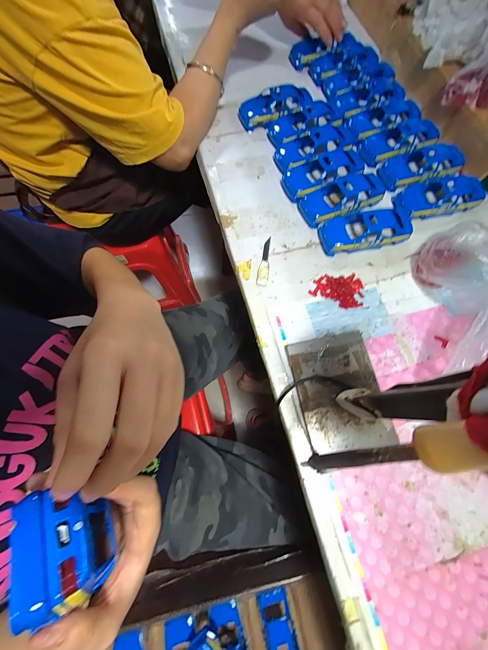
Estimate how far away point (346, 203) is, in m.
0.360
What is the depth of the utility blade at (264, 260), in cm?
36.4
